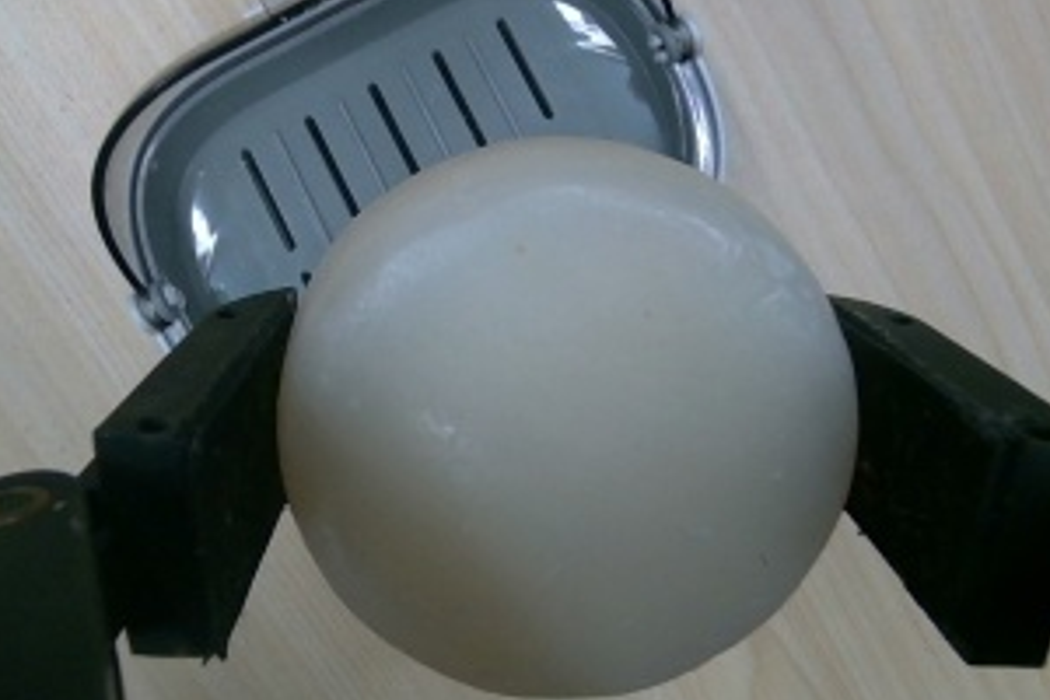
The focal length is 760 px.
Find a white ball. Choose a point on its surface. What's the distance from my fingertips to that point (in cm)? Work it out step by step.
Where the fingertips would meet: pixel (544, 352), depth ≈ 11.2 cm
White ball: pixel (572, 397), depth ≈ 7.8 cm
Ahead = object depth - fingertip depth = 7.8 - 11.2 = -3.4 cm
Right of the fingertips ≈ 0.0 cm
Down from the fingertips ≈ 0.2 cm
Total distance = sqrt(ahead^2 + right^2 + down^2) = sqrt((-3.4)^2 + 0.0^2 + 0.2^2) = 3.4 cm
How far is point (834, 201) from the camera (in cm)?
21.4
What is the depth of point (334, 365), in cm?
8.1
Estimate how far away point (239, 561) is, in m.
0.077
